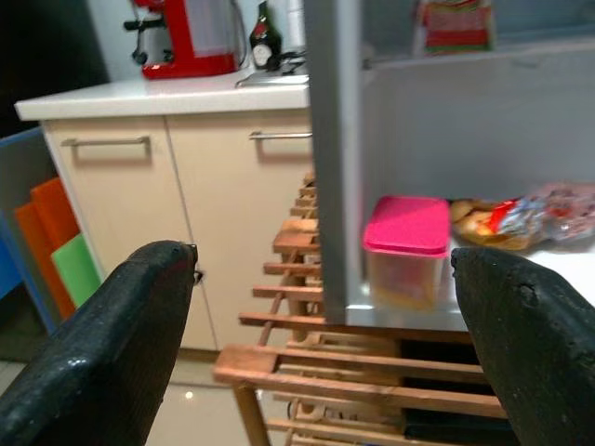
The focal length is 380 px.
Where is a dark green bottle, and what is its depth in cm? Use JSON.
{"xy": [265, 37], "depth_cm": 110.6}
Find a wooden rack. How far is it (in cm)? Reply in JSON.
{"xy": [351, 390], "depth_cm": 30.7}
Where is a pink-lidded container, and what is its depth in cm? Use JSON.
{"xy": [407, 229], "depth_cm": 31.1}
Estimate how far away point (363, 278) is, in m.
0.346
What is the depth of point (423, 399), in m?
0.294
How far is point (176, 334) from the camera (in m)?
0.085
